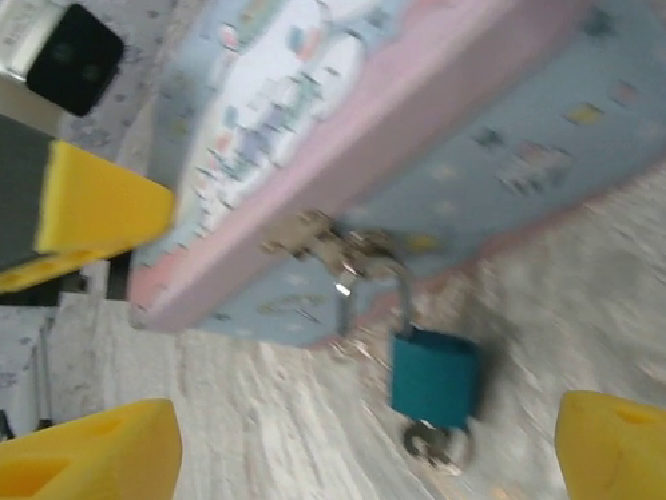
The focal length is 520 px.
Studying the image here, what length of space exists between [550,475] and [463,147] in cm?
8.4

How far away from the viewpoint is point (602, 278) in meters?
0.129

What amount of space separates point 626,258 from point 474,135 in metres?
0.055

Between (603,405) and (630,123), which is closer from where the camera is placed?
(603,405)

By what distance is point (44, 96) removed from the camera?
219 millimetres

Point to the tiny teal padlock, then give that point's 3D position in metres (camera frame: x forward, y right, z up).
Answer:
(433,376), at (0.143, 0.028, -0.034)

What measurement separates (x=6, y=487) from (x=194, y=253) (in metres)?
0.082

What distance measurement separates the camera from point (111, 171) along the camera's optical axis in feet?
0.543

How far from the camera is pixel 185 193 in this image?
17.1cm

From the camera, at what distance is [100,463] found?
0.240 feet

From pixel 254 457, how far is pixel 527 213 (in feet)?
0.540

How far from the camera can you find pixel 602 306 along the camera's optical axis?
0.128 metres

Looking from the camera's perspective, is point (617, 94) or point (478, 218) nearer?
point (617, 94)

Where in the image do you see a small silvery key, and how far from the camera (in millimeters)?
(437,443), 155 millimeters

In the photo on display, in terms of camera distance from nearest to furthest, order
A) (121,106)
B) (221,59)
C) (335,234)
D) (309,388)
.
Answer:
1. (335,234)
2. (221,59)
3. (309,388)
4. (121,106)

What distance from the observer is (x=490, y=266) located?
158 mm

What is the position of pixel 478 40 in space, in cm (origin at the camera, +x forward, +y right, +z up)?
(8.4, 2.4, 3.5)

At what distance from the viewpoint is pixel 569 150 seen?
11.5 centimetres

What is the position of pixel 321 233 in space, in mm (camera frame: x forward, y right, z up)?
(131, -3, 4)

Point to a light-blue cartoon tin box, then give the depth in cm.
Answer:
(467,75), 9.0 cm
